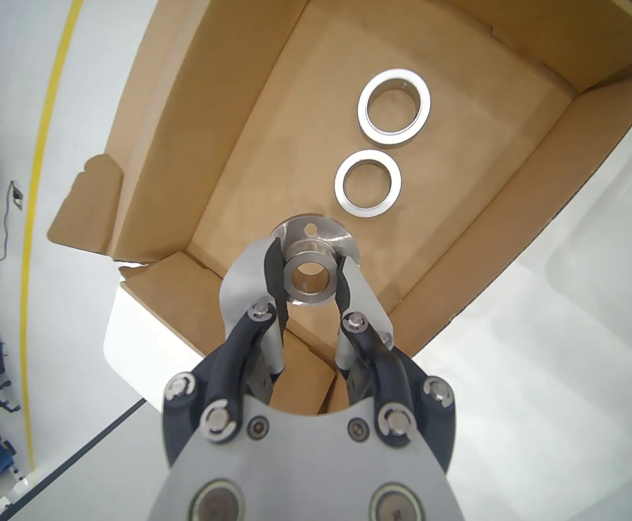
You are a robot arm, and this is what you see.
[request] Looking at the metal flanged bushing located at 405,80, how wide is it? Roughly is fine.
[reply] 2in
